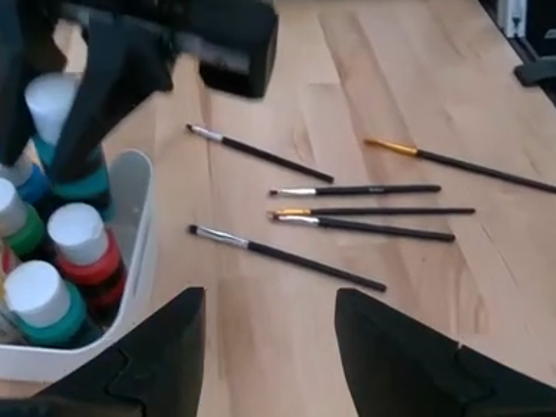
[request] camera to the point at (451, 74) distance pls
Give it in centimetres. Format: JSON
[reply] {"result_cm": 49.6}
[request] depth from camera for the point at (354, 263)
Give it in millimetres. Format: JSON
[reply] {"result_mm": 351}
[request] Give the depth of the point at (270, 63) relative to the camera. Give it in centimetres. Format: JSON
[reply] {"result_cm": 22.2}
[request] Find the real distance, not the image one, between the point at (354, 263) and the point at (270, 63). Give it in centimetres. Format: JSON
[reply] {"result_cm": 17.9}
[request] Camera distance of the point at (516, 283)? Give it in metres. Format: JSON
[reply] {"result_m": 0.351}
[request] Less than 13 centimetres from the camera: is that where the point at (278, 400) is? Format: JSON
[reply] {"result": false}
